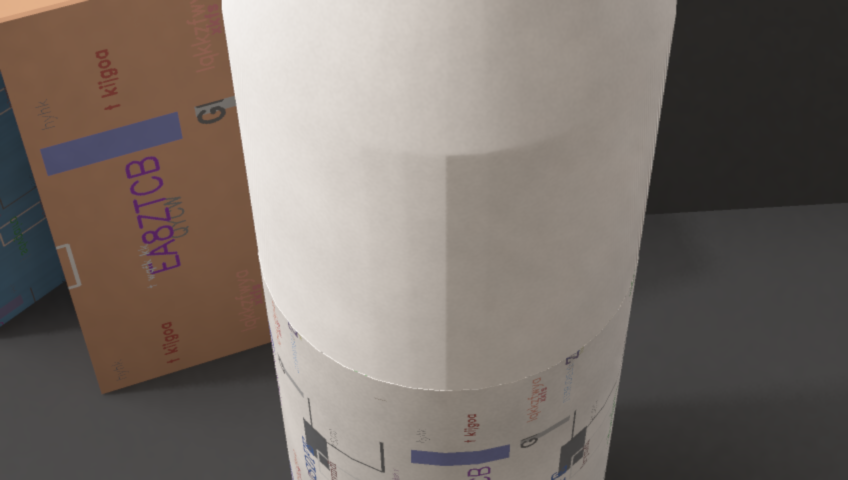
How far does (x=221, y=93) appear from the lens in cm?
44.5

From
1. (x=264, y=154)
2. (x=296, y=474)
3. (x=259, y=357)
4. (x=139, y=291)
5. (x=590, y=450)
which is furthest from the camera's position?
(x=259, y=357)

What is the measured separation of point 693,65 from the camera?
516 mm

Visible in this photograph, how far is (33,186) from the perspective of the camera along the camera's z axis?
1.700 feet

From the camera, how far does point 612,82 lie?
292 mm

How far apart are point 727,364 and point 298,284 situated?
23.5 centimetres

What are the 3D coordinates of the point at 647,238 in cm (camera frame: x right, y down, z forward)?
(7.9, -0.1, 56.9)

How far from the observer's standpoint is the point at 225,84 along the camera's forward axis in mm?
443

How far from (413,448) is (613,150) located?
9.8cm

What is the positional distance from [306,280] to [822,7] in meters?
0.23

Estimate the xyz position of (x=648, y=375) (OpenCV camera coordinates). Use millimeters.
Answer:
(74, 45, 534)

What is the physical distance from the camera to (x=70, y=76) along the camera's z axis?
42.0cm

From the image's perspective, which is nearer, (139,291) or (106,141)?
(106,141)

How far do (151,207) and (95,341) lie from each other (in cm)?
6.1

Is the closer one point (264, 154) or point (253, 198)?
point (264, 154)

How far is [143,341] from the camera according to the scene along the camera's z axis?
0.52m

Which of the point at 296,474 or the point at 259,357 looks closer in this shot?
the point at 296,474

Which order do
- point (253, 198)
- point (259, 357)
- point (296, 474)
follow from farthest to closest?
point (259, 357), point (296, 474), point (253, 198)

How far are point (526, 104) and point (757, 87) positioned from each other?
0.850 feet

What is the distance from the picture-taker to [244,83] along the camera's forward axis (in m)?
0.31

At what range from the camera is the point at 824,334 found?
0.54 m

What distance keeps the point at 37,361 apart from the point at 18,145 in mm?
80

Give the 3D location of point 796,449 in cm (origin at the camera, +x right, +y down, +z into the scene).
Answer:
(11.9, 6.7, 51.6)
